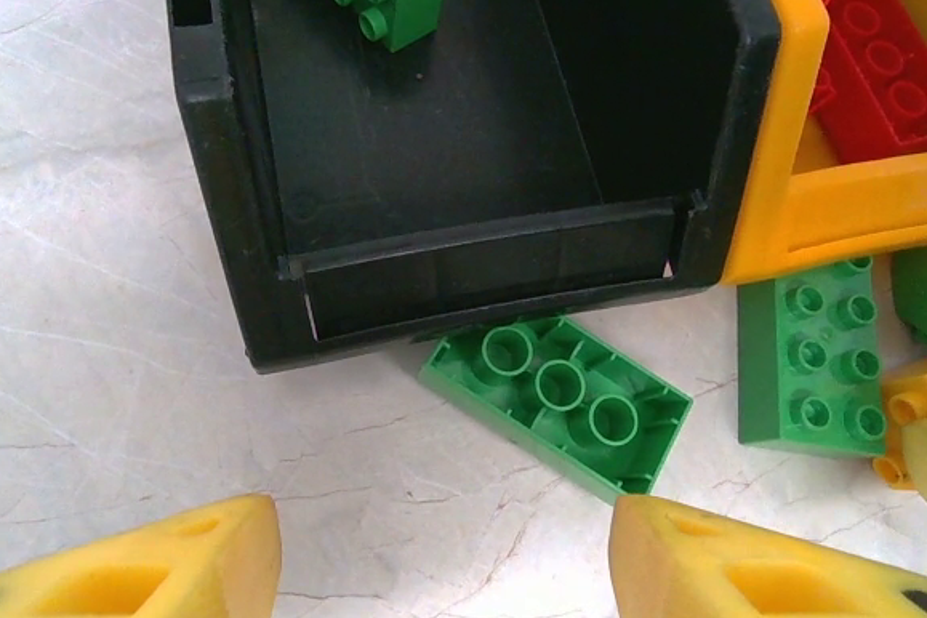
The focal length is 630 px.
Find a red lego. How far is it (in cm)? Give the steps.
Location: (895, 106)
Opposite edges: (816, 110), (925, 45)
Apparent size = √((925 − 816)² + (110 − 45)²) = 127 px
Actual size ≈ 4.0 cm
Depth = focal length × actual size / apparent size = 630 × 4.0 / 127 = 19.8 cm
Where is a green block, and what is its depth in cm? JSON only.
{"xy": [551, 388], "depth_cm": 16.5}
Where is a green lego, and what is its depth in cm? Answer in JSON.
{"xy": [807, 332], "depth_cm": 17.7}
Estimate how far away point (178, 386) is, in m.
0.167
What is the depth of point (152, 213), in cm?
18.0
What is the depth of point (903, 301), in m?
0.203
